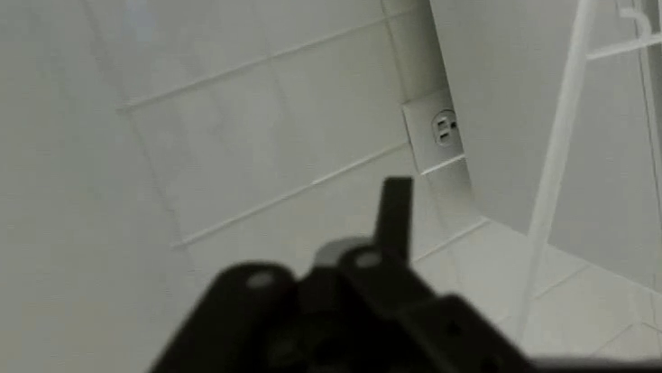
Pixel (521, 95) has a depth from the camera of forty-eight centimetres.
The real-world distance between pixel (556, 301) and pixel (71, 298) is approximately forty-seven centimetres.
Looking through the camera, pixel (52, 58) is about forty-nine centimetres away.
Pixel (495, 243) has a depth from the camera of sixty-six centimetres.
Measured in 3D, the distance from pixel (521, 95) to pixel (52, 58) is thirty-four centimetres.
